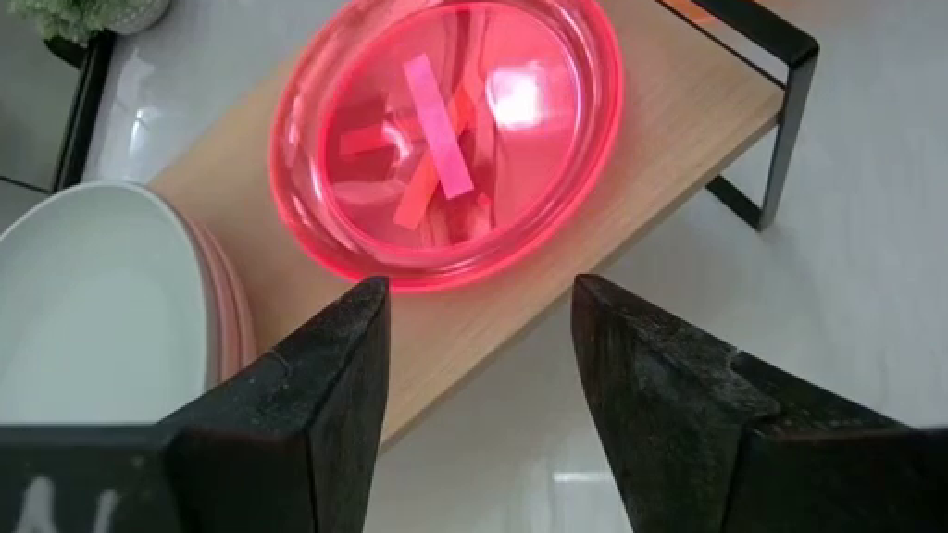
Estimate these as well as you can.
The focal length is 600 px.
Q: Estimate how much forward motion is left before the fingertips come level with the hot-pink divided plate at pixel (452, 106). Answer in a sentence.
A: The approach-axis offset between the TCP and the hot-pink divided plate at pixel (452, 106) is 166 mm.
